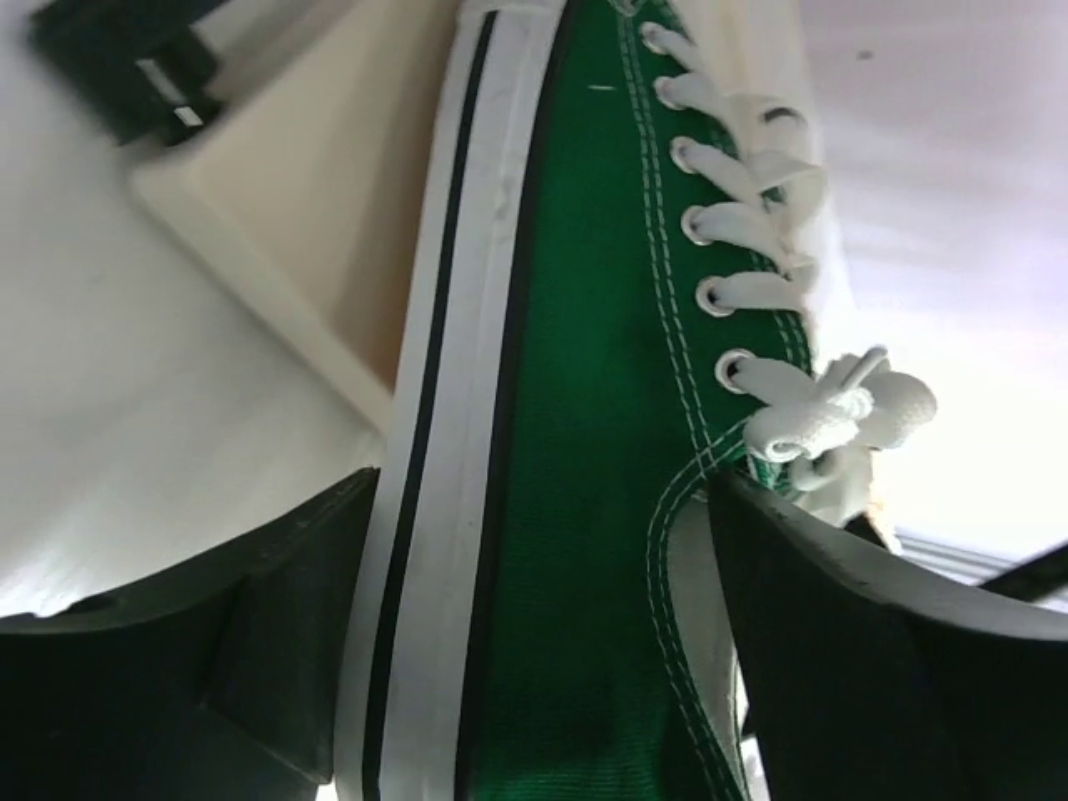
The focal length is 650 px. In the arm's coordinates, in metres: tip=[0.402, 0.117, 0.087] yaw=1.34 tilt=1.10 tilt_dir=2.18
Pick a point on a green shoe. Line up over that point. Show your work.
Green shoe: at (606, 346)
Where the gripper would land: (546, 485)
Error right in the image ≈ -0.002 m
Error up in the image ≈ 0.032 m
Image right, in the arm's axes = (cos(yaw), sin(yaw)) = (cos(1.34), sin(1.34)) = (0.229, 0.973)
Image up, in the arm's axes = (-sin(yaw), cos(yaw)) = (-0.973, 0.229)
Move = error right × image right + error up × image up = -0.002 × (0.229, 0.973) + 0.032 × (-0.973, 0.229) = (-0.032, 0.005) m
New position = tip + move = (0.402, 0.117) + (-0.032, 0.005) = (0.370, 0.122) m
Distance to move = √((-0.032)² + 0.005²) = 0.032 m
Lined up before the move (within 0.02 m)? 0.032 ≥ 0.02, so no
